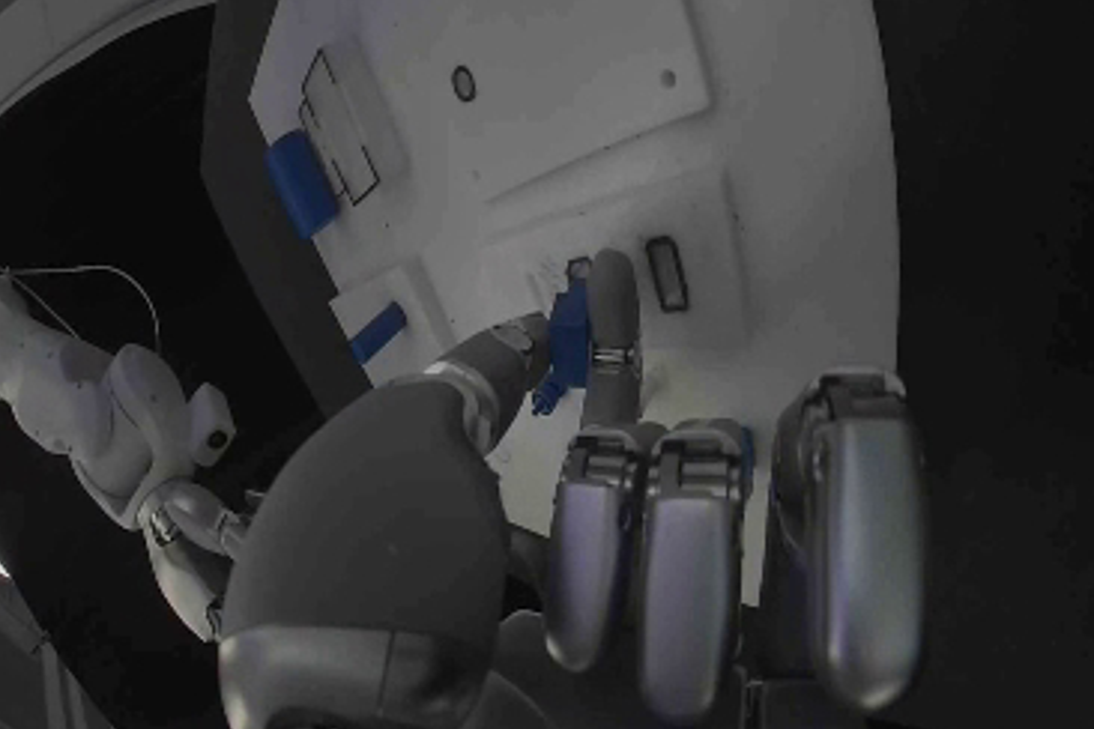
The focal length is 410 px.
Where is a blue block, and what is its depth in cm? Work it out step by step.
Location: (300, 180)
Endpoints: (280, 138), (324, 226)
Size in the image = sqrt((324 - 280)^2 + (226 - 138)^2) = 98 px
Physical size ≈ 5.9 cm
Distance = focal length * physical size / size in the image = 410 * 5.9 / 98 = 24.7 cm
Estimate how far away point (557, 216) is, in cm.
15.4
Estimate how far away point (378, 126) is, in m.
0.182
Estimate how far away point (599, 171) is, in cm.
13.8
